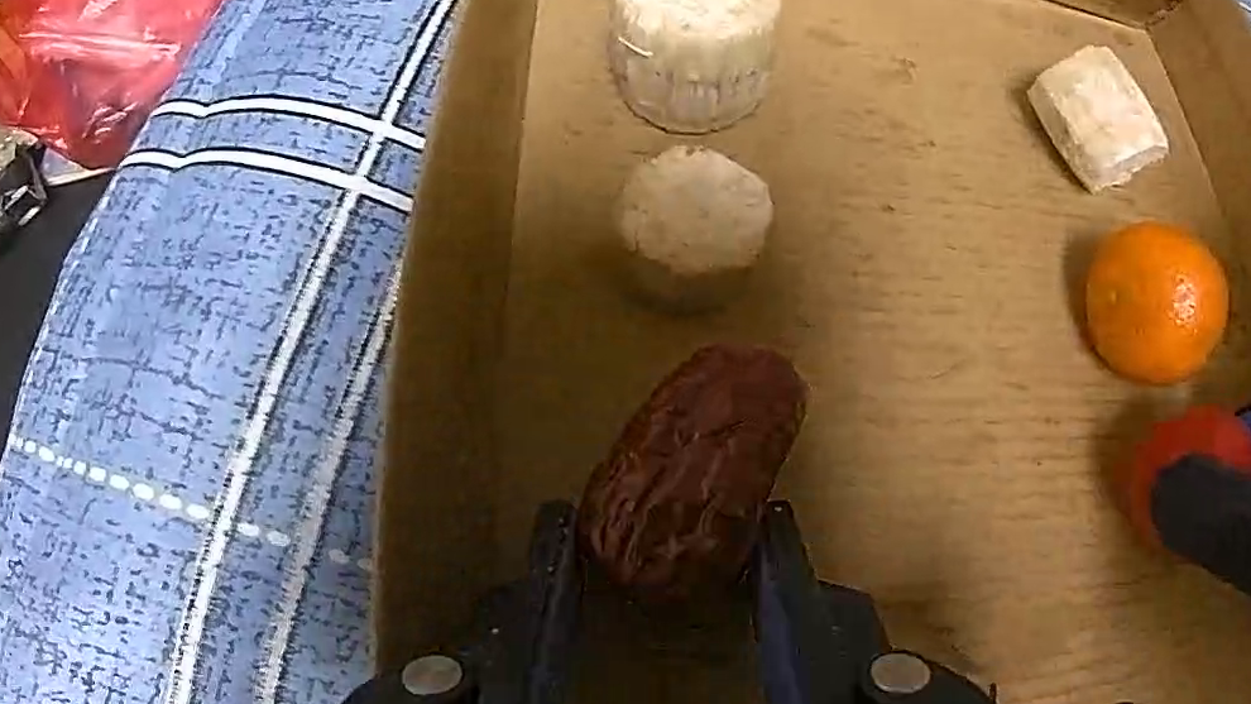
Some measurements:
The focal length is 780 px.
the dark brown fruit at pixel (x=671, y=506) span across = 24 mm
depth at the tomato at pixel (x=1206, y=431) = 122 mm
